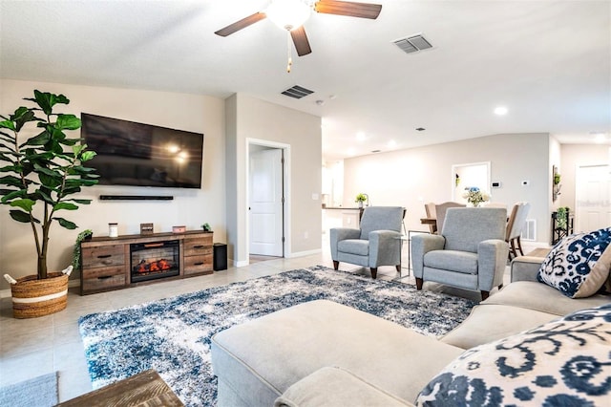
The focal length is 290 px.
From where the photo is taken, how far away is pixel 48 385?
1646 mm

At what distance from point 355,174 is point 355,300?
26.3 ft

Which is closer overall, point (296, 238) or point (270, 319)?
point (270, 319)

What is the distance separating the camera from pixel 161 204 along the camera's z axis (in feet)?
14.0

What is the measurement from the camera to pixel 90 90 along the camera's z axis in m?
3.72

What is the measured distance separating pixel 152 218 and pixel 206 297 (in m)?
1.76

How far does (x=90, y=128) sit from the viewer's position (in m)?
3.52

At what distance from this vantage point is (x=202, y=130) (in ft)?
15.3

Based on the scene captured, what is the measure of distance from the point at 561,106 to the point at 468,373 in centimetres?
624

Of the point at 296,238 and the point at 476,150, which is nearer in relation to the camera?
the point at 296,238

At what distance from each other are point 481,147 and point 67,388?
8598 mm

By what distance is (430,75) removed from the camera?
3.88 m

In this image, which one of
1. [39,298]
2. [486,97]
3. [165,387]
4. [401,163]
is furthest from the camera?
[401,163]

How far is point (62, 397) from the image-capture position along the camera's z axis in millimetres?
1542

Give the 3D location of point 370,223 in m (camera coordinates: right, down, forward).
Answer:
(0.96, 0.29, 4.29)

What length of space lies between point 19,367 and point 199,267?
7.59 ft

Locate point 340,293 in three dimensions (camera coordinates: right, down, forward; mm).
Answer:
(373, 967, 3131)

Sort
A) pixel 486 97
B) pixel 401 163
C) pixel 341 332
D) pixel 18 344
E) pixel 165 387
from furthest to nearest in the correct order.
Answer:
pixel 401 163
pixel 486 97
pixel 18 344
pixel 341 332
pixel 165 387

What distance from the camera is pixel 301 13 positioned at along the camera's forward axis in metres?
2.03

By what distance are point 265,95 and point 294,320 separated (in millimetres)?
4135

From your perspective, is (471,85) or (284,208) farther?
(284,208)

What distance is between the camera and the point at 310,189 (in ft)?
18.7

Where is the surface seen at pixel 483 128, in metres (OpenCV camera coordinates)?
(4.03, -1.69, 6.61)
